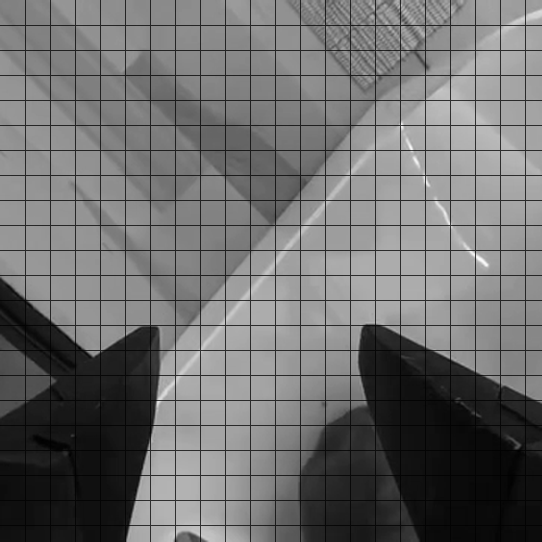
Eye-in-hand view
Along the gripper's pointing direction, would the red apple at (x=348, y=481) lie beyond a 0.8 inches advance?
yes

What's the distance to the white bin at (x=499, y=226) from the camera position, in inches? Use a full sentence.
The white bin at (x=499, y=226) lies at roughly 7.8 inches from the camera.

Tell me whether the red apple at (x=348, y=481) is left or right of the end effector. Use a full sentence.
The side of the gripper that the red apple at (x=348, y=481) is on is the right.

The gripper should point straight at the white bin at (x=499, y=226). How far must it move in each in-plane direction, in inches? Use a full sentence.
Along its own axes, the gripper should go toward the white bin at (x=499, y=226) by 3.9 inches right and 0.1 inches up.

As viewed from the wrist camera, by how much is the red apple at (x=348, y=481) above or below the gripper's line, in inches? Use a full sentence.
Relative to where the jaws point in the wrist view, the red apple at (x=348, y=481) is 3.0 inches down.

